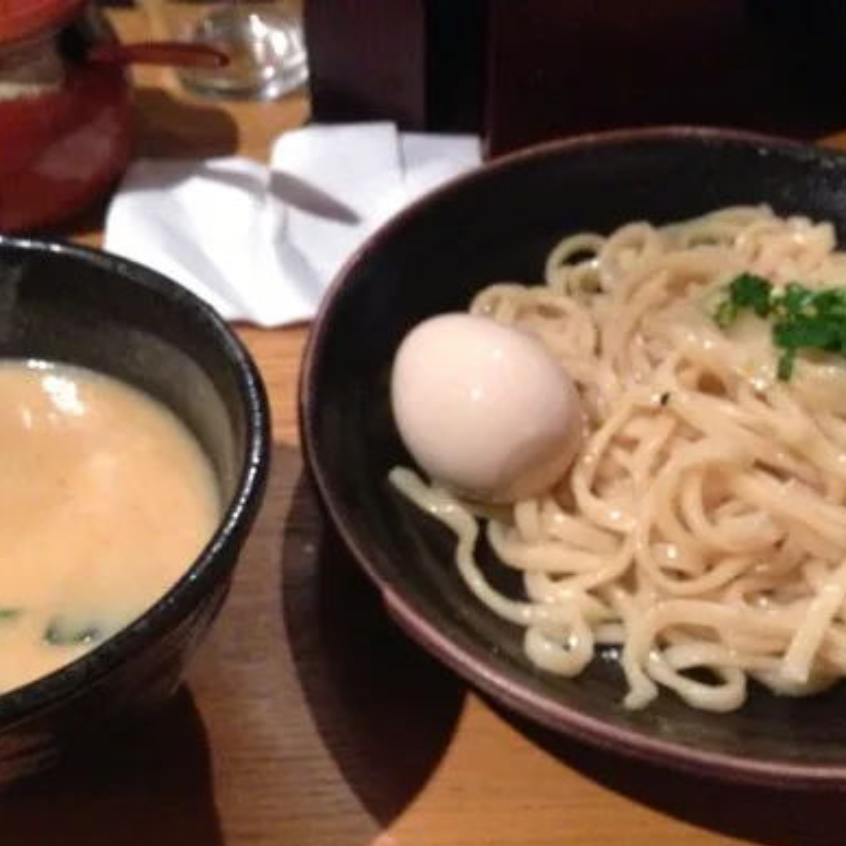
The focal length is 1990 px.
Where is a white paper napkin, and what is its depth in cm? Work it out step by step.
Pixel: (275, 212)
Edges: (105, 247), (480, 155)
Span in the image = sqrt((480 - 105)^2 + (247 - 155)^2) = 386 px
Real span: about 13.4 cm
Distance from the camera = focal length * real span / span in the image = 1990 * 13.4 / 386 = 69.1 cm
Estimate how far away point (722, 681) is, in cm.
53.9
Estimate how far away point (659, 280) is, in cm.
62.9
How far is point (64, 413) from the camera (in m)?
0.531
